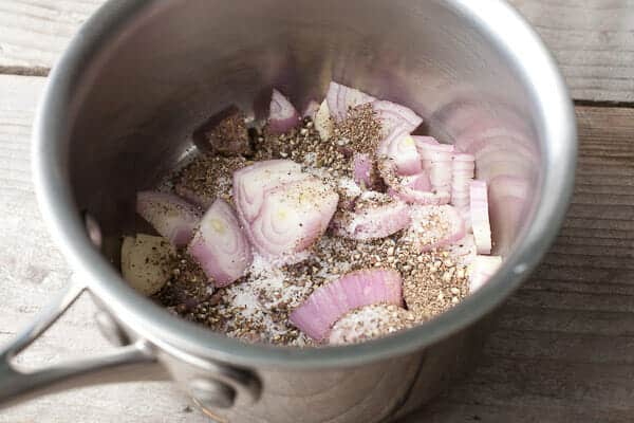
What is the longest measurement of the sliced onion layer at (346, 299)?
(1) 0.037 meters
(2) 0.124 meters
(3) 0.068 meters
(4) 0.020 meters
(1) 0.037 meters
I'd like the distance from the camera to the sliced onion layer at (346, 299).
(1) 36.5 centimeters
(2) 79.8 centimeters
(1) 36.5 centimeters
